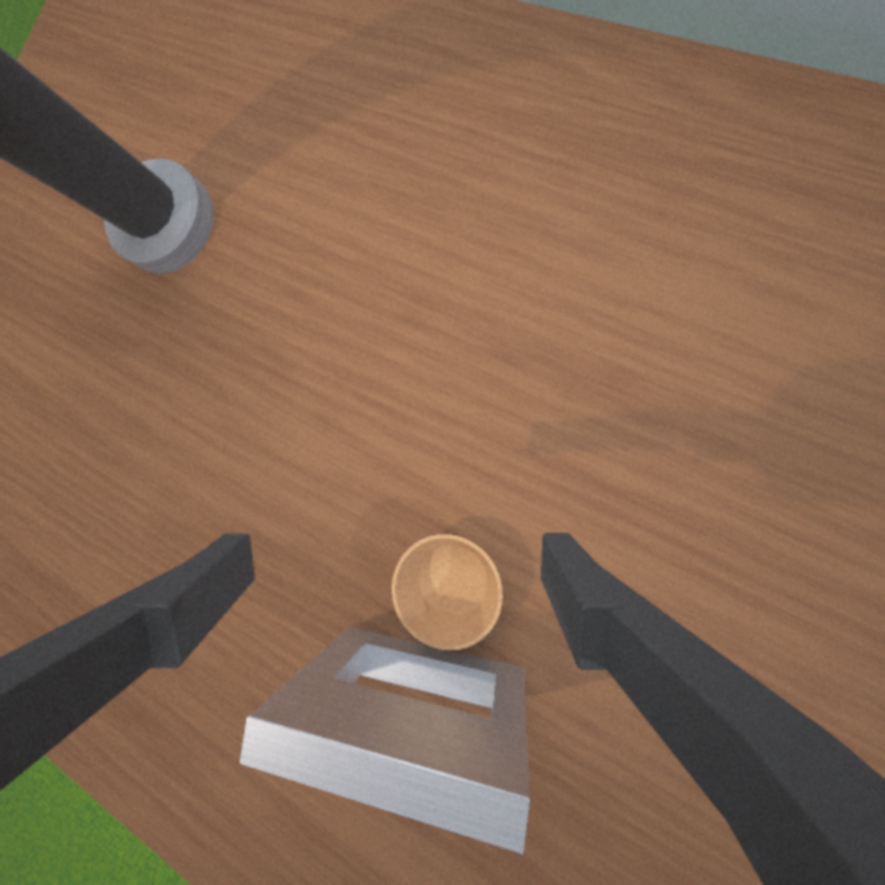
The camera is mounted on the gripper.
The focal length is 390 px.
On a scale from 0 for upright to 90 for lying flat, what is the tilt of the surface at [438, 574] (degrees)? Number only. 90
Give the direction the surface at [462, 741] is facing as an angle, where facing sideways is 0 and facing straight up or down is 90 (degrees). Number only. 0
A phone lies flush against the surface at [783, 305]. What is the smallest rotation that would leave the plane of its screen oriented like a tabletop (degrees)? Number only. 0
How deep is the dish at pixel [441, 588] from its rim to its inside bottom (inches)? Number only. 1
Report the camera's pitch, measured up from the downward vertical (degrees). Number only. 12
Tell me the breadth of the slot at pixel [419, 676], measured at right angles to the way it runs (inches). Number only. 2
